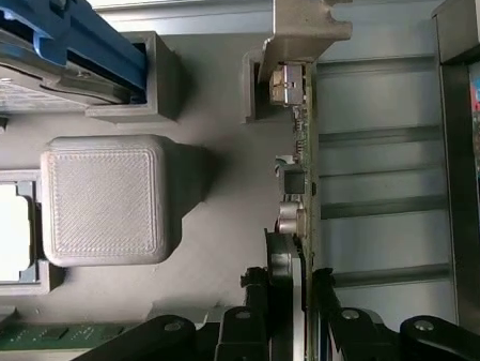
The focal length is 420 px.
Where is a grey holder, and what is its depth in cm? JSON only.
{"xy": [119, 194], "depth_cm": 9.1}
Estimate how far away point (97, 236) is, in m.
0.091
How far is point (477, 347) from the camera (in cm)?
9.2
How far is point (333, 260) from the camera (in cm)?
23.8
